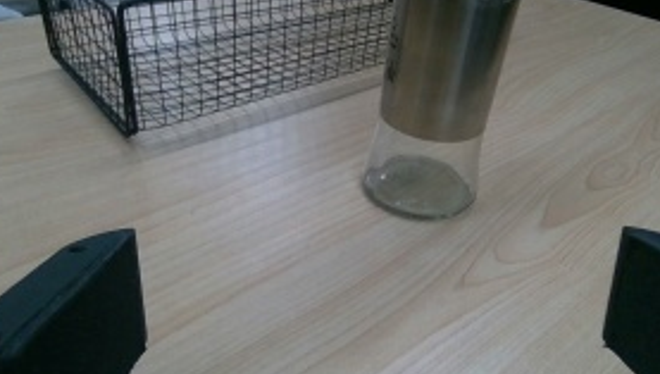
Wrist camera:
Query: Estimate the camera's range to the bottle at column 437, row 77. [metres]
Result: 0.234 metres.
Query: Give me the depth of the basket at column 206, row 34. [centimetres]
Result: 46.5 centimetres.
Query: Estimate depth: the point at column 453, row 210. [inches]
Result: 10.9 inches.
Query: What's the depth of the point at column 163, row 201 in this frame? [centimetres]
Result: 27.1 centimetres.
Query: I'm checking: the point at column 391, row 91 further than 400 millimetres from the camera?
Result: No.
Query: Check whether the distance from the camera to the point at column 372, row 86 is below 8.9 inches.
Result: No.
